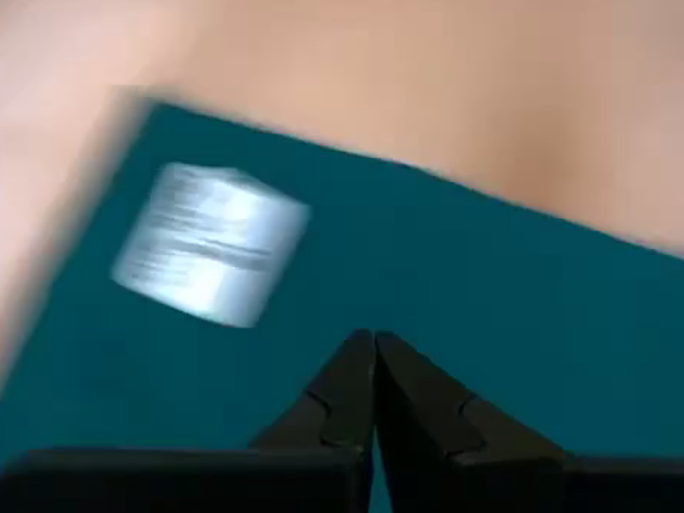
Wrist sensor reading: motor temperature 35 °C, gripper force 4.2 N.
1. At what distance from the camera does pixel (41,219) appear, in millimetres? A rough figure will do. Answer in JSON.
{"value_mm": 173}
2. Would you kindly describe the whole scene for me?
The camera looks down on a flat, dark teal surface or sheet with a shiny, whitish, roughly square piece lying near one of its corners. Around the teal area is a blurry, light tan surface, and the dark jaws of the gripper reach in from the bottom. The picture is somewhat blurred, so any markings on the pale piece can't be read.
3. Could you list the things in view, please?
I can see a dark teal sheet-like item, a shiny whitish square piece with dark markings, a light tan surface, and black gripper jaws.
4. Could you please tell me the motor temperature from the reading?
The motor temperature is 35 °C.
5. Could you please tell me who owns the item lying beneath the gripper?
The photo can't show that.
